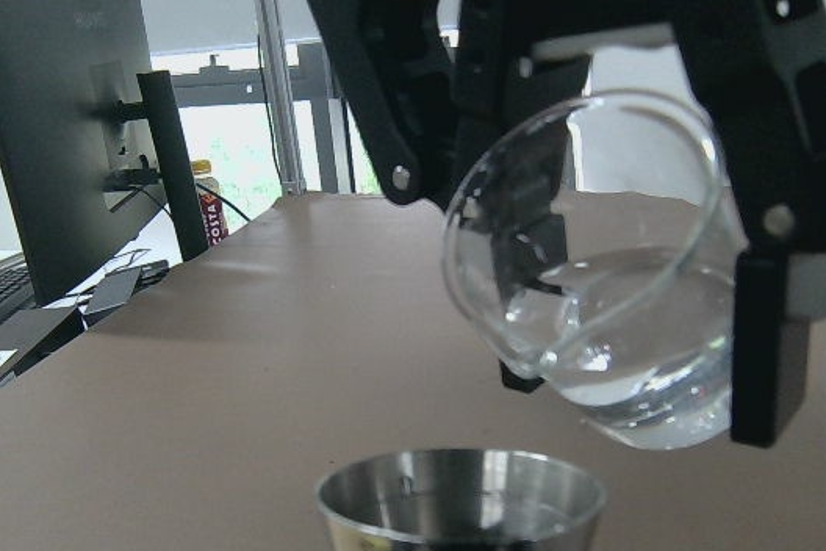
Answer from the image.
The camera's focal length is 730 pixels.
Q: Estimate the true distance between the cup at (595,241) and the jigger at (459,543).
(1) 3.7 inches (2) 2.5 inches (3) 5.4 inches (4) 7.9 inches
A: 2
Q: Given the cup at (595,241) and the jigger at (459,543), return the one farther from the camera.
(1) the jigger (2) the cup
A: 2
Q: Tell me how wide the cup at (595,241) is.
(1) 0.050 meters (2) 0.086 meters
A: 1
